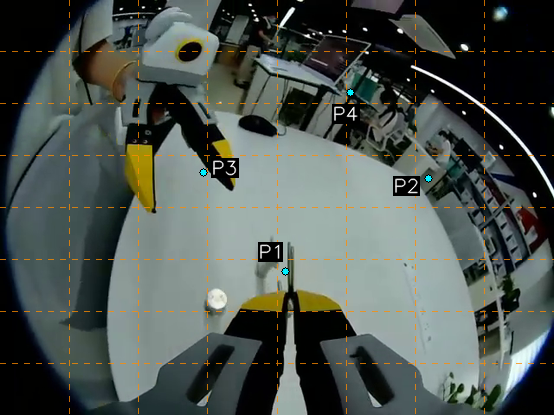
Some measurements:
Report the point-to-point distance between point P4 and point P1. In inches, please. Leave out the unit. 76.8
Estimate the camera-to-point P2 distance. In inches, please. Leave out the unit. 115.0
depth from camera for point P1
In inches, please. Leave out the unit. 10.3
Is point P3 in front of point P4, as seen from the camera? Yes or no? Yes.
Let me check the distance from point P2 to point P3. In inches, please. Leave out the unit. 161.2
